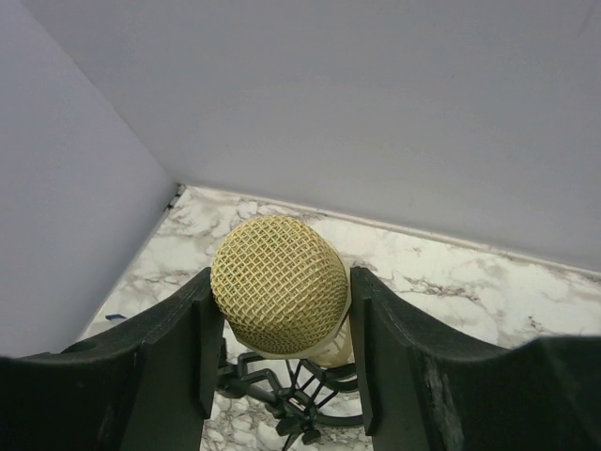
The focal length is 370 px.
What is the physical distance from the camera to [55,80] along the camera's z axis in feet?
1.833

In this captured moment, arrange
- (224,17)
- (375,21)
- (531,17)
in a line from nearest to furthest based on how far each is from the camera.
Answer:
(531,17)
(375,21)
(224,17)

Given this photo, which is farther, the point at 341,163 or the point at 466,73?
the point at 341,163

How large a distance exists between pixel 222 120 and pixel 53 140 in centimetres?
26.9

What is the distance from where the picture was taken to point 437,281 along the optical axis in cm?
52.0

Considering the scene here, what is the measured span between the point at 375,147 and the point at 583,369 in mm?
459

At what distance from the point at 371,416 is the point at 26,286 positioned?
653mm

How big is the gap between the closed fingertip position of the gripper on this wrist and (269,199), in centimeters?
55.0

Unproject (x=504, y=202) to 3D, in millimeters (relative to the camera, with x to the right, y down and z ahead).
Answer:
(251, -31, 455)

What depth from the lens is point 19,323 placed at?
573 mm

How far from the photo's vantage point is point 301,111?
1.547ft

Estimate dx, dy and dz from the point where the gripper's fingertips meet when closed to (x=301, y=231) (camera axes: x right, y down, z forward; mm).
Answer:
(6, -18, -24)

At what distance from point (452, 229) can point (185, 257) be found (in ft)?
1.487

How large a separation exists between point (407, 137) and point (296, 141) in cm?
16.3

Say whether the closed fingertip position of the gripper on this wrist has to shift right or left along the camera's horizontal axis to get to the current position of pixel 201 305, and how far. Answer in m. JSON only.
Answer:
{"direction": "left", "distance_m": 0.024}

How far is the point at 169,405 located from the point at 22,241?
0.620m

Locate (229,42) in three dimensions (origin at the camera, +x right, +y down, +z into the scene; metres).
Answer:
(-0.085, -0.214, 0.425)

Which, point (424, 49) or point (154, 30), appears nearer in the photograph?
point (424, 49)

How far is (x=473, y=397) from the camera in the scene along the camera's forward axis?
0.162 ft

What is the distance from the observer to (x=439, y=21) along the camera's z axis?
12.20 inches

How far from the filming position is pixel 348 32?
353mm

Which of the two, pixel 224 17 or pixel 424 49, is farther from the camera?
pixel 224 17

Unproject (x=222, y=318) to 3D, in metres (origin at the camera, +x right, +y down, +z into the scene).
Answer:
(-0.030, 0.033, 0.136)

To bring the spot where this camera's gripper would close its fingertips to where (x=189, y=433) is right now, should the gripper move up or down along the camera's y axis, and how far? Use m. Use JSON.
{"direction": "down", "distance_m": 0.036}

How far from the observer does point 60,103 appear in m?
0.570

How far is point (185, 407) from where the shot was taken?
0.095 meters

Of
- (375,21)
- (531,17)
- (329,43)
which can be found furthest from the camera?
(329,43)
